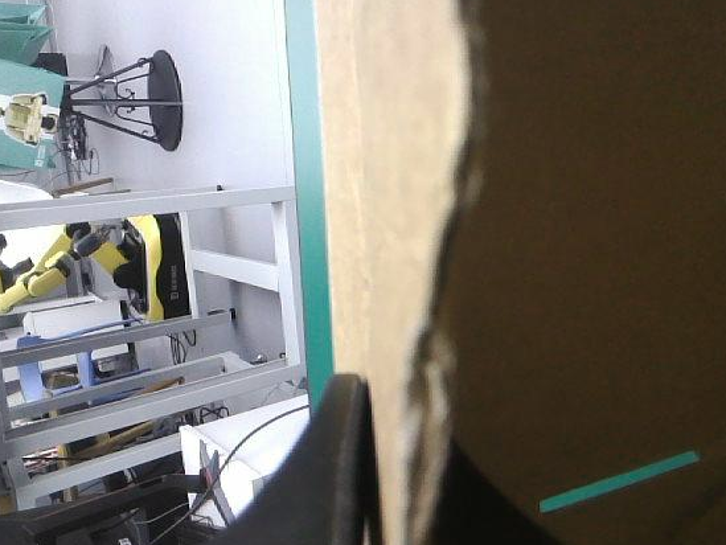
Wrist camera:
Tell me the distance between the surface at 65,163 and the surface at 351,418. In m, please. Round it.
5.0
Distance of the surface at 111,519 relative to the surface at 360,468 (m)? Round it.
1.8
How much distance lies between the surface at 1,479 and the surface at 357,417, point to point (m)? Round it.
2.3
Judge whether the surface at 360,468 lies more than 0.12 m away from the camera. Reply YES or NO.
NO
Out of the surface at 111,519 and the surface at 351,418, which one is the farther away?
surface at 111,519
